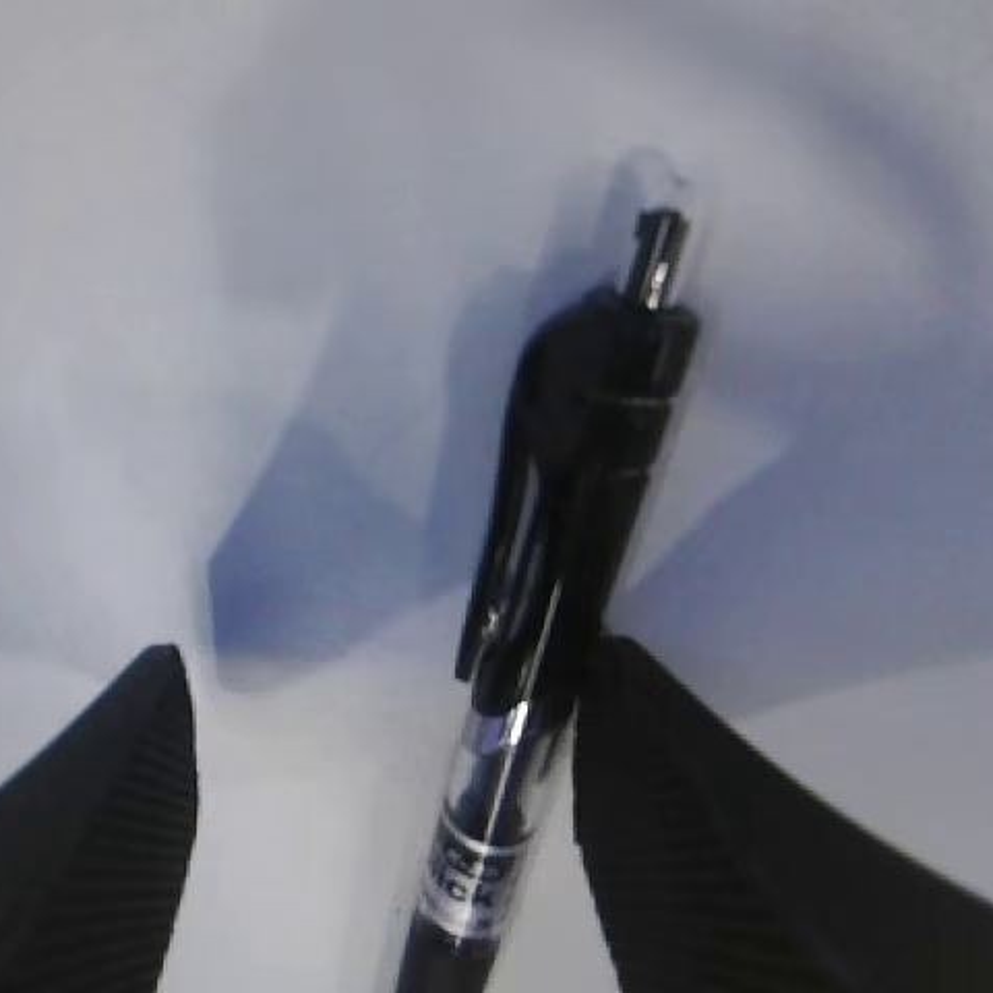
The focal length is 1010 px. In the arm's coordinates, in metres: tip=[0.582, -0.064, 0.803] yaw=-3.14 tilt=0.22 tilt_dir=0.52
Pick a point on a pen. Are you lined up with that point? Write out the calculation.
Pen: pixel (569, 557)
Spot straight below the gripper: (383, 642)
Error right in the picture ≈ 0.021 m
Error up in the picture ≈ 0.020 m
Picture right, in the arm's axes = (cos(yaw), sin(yaw)) = (cos(-3.14), sin(-3.14)) = (-1.000, -0.002)
Picture up, in the arm's axes = (-sin(yaw), cos(yaw)) = (0.002, -1.000)
Move = error right × picture right + error up × picture up = 0.021 × (-1.000, -0.002) + 0.020 × (0.002, -1.000) = (-0.021, -0.020) m
Target = tip + move = (0.582, -0.064) + (-0.021, -0.020) = (0.561, -0.084) m
Length of the move = √((-0.021)² + (-0.020)²) = 0.029 m
Lined up (within 0.02 m)? 0.029 ≥ 0.02, so no
